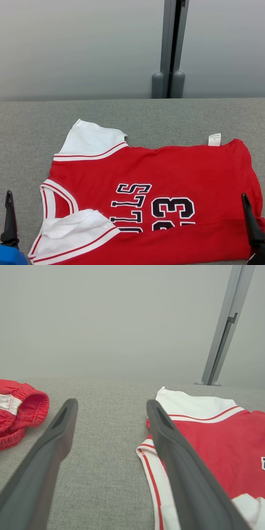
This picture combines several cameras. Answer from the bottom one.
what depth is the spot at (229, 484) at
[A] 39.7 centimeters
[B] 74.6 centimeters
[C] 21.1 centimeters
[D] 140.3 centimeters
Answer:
C
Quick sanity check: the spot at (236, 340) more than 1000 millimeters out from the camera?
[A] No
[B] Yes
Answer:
A
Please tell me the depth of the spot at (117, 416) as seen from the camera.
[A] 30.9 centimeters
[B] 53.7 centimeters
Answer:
A
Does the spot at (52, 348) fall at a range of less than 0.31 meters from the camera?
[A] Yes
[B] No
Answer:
B
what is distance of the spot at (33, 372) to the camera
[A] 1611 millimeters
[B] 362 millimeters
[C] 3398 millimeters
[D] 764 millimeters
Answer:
D
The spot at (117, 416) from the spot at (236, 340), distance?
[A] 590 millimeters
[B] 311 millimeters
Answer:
A
